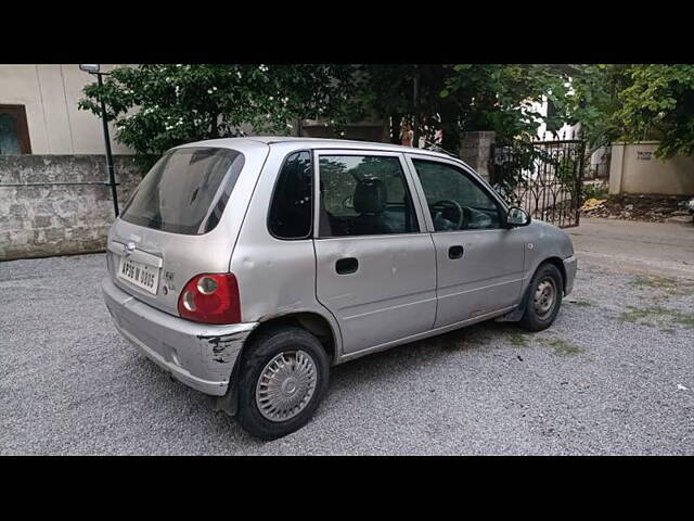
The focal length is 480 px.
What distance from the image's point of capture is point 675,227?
10641mm

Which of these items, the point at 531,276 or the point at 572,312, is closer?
the point at 531,276

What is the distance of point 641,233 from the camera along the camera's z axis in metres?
9.91

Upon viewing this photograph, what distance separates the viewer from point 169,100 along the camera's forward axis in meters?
6.92

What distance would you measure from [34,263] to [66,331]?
9.78 ft

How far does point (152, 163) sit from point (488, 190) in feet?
18.1

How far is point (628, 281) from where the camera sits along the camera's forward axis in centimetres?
633

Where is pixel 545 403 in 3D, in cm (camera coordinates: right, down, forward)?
(134, 96, 321)

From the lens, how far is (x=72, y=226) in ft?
23.2

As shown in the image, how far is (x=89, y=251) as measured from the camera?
7.27m

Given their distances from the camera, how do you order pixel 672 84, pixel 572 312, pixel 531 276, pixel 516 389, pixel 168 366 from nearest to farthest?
1. pixel 168 366
2. pixel 516 389
3. pixel 531 276
4. pixel 572 312
5. pixel 672 84

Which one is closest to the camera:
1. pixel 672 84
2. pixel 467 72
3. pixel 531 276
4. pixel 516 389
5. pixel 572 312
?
pixel 516 389

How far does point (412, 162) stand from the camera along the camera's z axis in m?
3.52

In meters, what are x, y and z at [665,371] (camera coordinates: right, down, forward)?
(2.47, 0.86, 3.70)

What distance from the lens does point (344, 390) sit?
3396mm

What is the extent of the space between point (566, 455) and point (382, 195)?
6.34 feet

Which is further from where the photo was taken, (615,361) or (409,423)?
(615,361)

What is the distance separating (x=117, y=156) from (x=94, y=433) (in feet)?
18.2

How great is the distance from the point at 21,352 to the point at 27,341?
0.77 feet

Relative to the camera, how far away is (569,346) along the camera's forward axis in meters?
4.17

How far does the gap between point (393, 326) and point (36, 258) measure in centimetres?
605

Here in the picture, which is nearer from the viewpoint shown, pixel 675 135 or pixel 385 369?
pixel 385 369

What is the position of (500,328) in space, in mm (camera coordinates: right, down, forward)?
(1474, 651, 4582)
